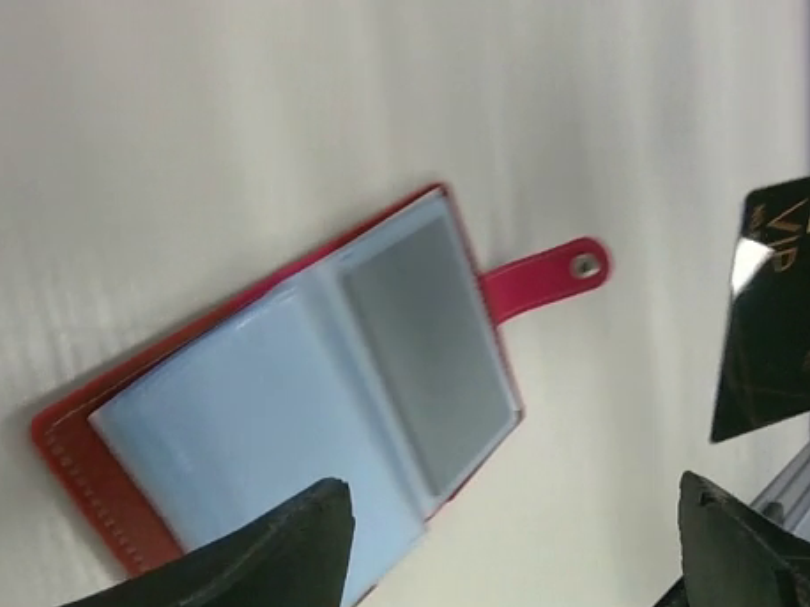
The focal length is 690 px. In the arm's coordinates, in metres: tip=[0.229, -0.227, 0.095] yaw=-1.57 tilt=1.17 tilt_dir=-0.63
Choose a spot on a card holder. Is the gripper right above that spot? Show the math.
Card holder: pixel (359, 368)
Spot straight below the gripper: (286, 467)
Gap right in the image ≈ 0.027 m
Gap up in the image ≈ 0.028 m
Image right, in the arm's axes = (cos(yaw), sin(yaw)) = (cos(-1.57), sin(-1.57)) = (0.001, -1.000)
Image up, in the arm's axes = (-sin(yaw), cos(yaw)) = (1.000, 0.001)
Move = gap right × image right + gap up × image up = 0.027 × (0.001, -1.000) + 0.028 × (1.000, 0.001) = (0.028, -0.027) m
New position = tip + move = (0.229, -0.227) + (0.028, -0.027) = (0.257, -0.254) m
Length of the move = √(0.028² + (-0.027)²) = 0.039 m
Lined up (within 0.02 m)? 0.039 ≥ 0.02, so no
